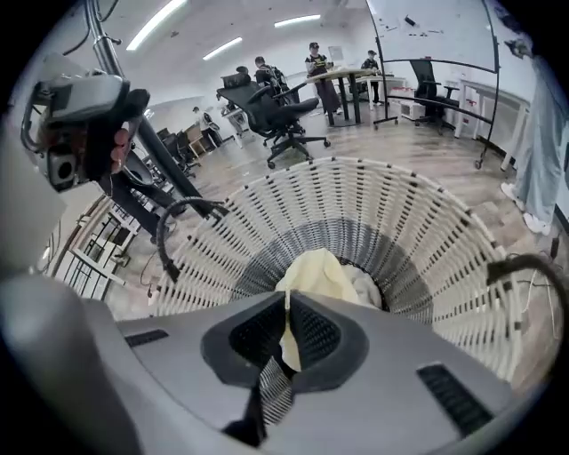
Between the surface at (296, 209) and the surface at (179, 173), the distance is 35.6cm.
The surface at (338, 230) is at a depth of 30.7cm.
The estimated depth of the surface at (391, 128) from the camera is 121.7cm.
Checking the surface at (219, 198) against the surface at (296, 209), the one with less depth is the surface at (296, 209).
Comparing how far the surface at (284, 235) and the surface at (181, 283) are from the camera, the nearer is the surface at (181, 283).
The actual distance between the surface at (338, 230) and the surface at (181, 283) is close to 32.1cm.
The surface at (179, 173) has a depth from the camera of 31.3cm.
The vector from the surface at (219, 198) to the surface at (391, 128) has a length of 218.7cm.
